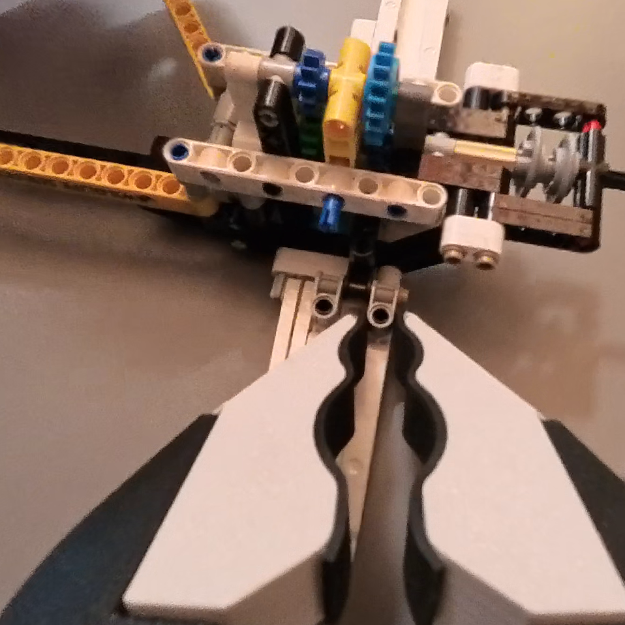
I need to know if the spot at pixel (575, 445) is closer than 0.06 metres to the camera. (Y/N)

N

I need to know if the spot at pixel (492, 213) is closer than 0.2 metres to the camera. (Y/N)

Y

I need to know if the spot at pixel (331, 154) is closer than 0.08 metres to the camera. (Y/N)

N

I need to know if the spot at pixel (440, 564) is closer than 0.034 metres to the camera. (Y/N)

N

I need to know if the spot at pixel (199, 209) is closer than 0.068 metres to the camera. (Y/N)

N

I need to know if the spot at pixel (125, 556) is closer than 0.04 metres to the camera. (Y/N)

N

